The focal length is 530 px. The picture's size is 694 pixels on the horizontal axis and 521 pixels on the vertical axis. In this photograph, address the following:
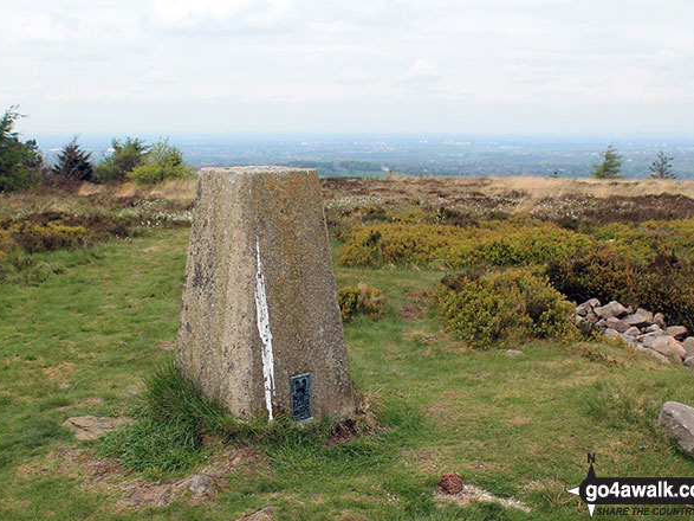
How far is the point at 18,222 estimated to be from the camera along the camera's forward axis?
50.1 ft

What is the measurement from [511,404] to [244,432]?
8.97 ft

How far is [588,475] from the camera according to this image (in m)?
3.72

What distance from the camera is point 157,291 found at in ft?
33.5

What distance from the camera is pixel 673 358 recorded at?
23.4 ft

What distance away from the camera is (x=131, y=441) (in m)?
4.17

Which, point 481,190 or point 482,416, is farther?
point 481,190

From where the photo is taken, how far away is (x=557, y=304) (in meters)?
8.15

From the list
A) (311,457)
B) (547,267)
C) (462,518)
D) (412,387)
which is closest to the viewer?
(462,518)

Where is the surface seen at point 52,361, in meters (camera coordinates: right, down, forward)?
(-3.75, 1.29, 6.72)

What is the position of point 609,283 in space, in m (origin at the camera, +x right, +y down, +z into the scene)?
(4.60, 0.40, 9.46)

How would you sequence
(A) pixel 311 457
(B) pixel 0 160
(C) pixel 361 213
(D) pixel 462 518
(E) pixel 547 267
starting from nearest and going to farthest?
(D) pixel 462 518 → (A) pixel 311 457 → (E) pixel 547 267 → (C) pixel 361 213 → (B) pixel 0 160

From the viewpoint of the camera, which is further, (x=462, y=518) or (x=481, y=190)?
(x=481, y=190)

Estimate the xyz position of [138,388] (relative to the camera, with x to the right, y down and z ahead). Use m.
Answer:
(-2.30, 1.42, 5.84)

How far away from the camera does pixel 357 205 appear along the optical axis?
857 inches

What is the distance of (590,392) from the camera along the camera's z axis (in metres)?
5.30

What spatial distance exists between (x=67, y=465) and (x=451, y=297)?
249 inches

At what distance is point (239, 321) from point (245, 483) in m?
1.14

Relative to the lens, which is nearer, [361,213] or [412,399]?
[412,399]

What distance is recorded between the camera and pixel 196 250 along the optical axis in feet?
14.4

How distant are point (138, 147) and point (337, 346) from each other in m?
39.2

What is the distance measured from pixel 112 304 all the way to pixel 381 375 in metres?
5.51

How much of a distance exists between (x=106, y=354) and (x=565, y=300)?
294 inches
